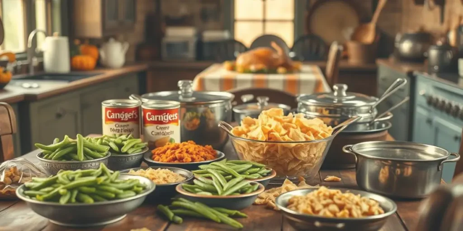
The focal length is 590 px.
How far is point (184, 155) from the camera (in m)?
1.49
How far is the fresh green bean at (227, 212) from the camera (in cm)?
118.2
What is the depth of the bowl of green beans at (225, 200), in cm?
121.6
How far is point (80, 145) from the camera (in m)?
1.37
